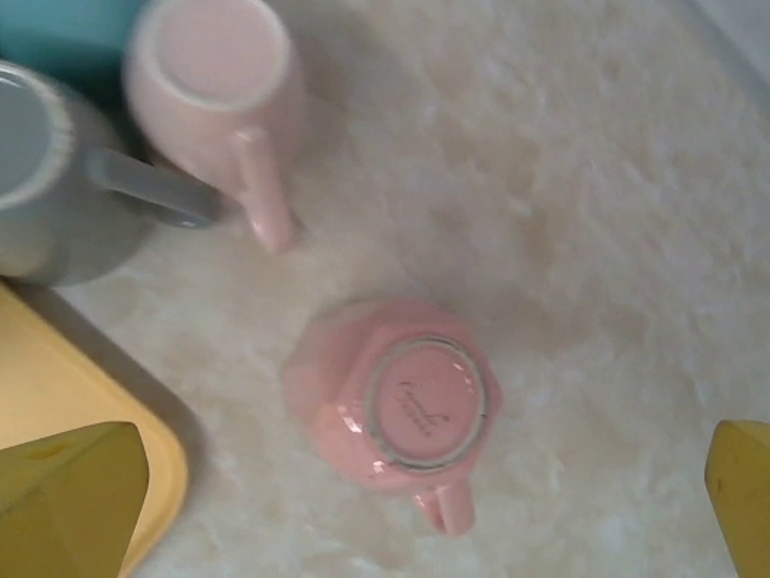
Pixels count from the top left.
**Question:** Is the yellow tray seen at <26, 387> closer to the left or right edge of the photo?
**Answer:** left

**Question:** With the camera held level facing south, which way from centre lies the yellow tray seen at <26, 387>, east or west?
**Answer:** east

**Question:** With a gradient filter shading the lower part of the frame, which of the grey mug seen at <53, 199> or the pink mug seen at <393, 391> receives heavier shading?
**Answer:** the pink mug

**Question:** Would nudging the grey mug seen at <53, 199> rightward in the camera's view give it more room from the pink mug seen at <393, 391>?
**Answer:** no

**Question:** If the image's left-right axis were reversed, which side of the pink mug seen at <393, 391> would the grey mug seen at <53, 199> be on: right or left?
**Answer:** right

